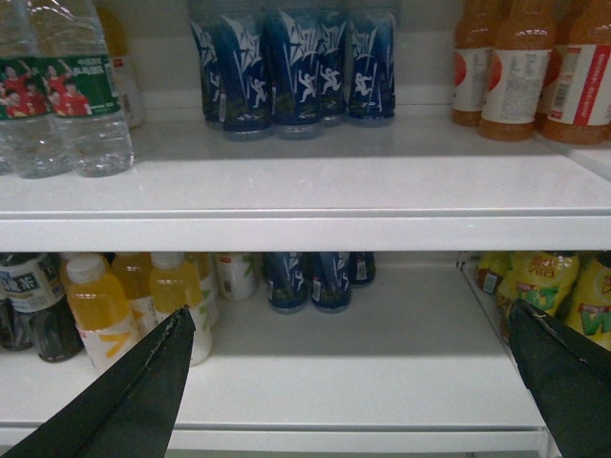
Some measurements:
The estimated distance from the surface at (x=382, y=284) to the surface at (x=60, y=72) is 58 centimeters.
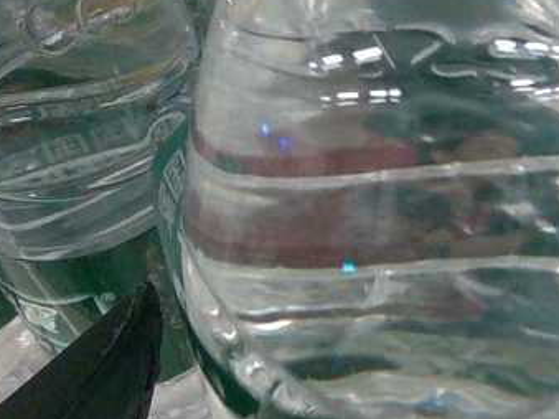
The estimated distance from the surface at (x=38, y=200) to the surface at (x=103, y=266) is 2 centimeters.
